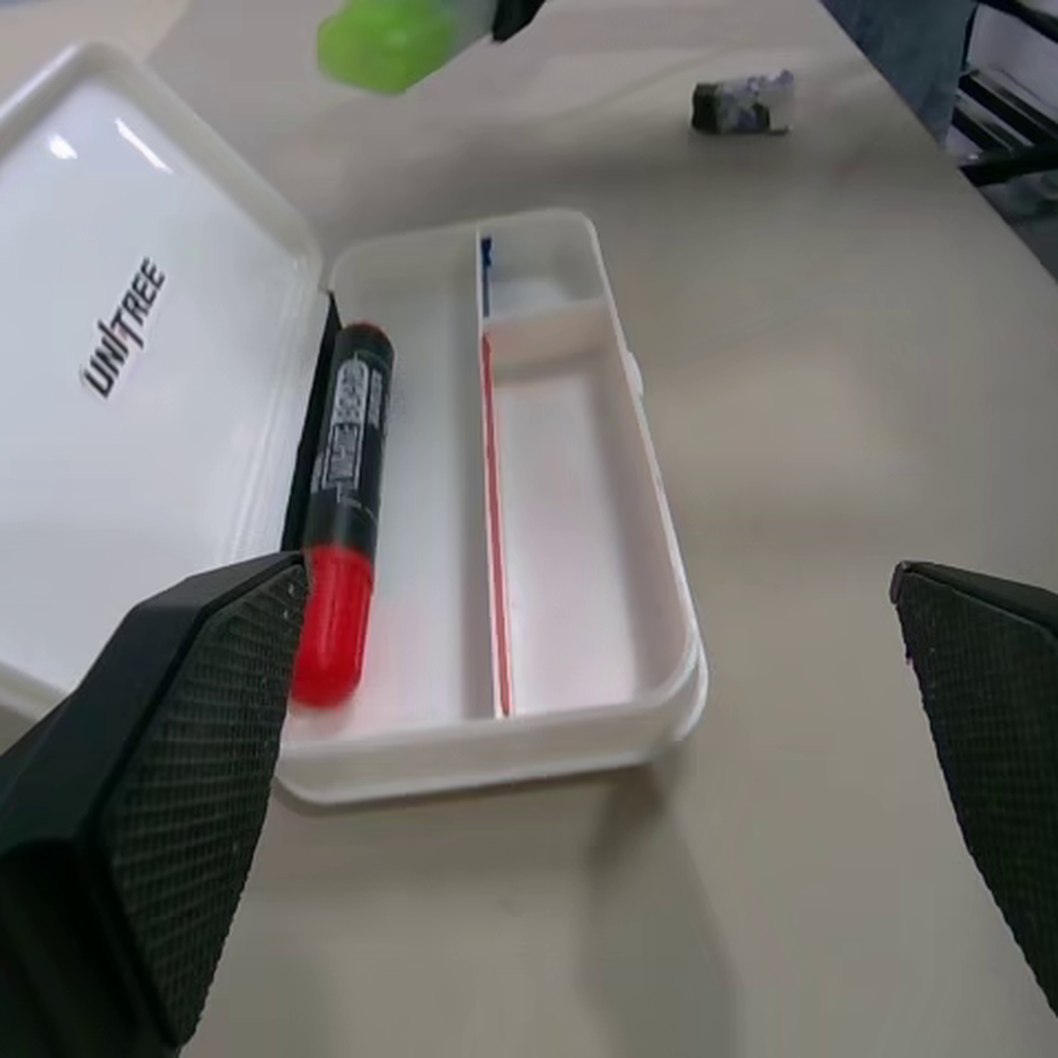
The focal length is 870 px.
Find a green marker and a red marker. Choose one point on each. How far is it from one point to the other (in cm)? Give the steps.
Green marker: at (382, 45), depth ~ 24.3 cm
Red marker: at (342, 508), depth ~ 18.2 cm
Difference across the image ~ 13.3 cm
Depth difference = 24.3 - 18.2 = 6.1 cm
Total distance = sqrt(difference across the image**2 + depth difference**2) = sqrt(13.3**2 + 6.1**2) = 14.6 cm
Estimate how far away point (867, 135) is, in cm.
31.9
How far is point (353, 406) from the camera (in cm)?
20.7
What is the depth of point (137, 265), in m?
0.200
